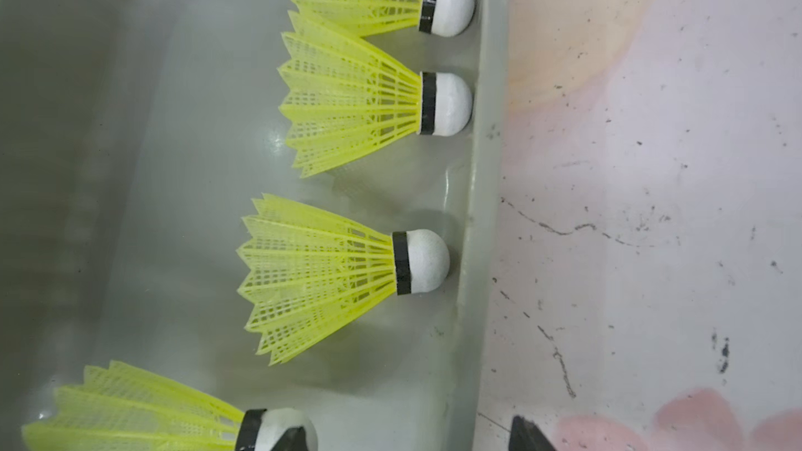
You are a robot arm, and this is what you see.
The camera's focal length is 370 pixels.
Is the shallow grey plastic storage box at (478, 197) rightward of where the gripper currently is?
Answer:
Yes.
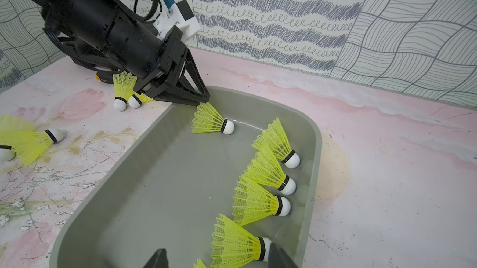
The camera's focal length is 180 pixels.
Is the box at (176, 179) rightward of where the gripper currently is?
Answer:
No.
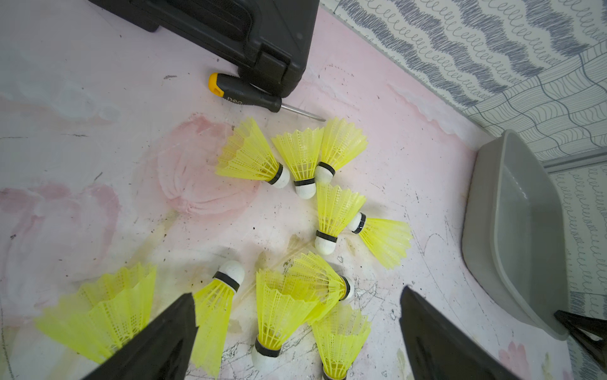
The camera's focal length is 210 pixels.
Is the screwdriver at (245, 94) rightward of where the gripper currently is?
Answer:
No.
